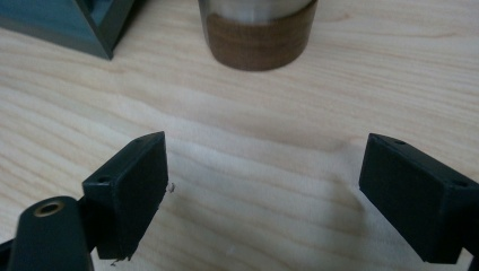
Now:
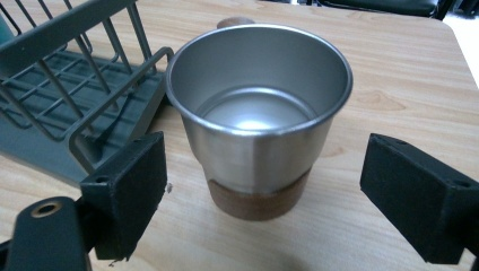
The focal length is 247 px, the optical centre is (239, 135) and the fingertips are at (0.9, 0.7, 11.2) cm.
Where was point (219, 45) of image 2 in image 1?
out of view
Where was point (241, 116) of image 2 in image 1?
out of view
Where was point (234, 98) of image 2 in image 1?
out of view
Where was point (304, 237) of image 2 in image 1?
[305, 83]
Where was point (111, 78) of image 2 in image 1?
out of view
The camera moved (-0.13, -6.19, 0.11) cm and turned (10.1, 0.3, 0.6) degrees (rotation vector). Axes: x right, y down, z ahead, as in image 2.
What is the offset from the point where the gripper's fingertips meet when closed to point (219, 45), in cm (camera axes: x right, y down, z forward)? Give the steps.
Match in image 1: out of view, so can't triangulate
Estimated depth ≈ 13.1 cm
Right of the camera = (x - centre x) · depth / focal length = (219 - 239) · 13.1 / 247 = -1.1 cm
Down from the camera = (y - centre y) · depth / focal length = (45 - 135) · 13.1 / 247 = -4.8 cm
Offset = (right, down, depth) - fingertips = (-1.1, -4.8, 13.1) - (0.9, 0.7, 11.2) = (-2.0, -5.5, 1.9) cm
Would the fingertips close on that exact spot? no
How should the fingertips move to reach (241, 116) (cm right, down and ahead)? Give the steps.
Match in image 1: out of view, so can't triangulate
Estimated depth ≈ 14.3 cm
Right of the camera = (x - centre x) · depth / focal length = (241 - 239) · 14.3 / 247 = 0.1 cm
Down from the camera = (y - centre y) · depth / focal length = (116 - 135) · 14.3 / 247 = -1.1 cm
Offset = (right, down, depth) - fingertips = (0.1, -1.1, 14.3) - (0.9, 0.7, 11.2) = (-0.8, -1.8, 3.1) cm
Would the fingertips close on that exact spot? no
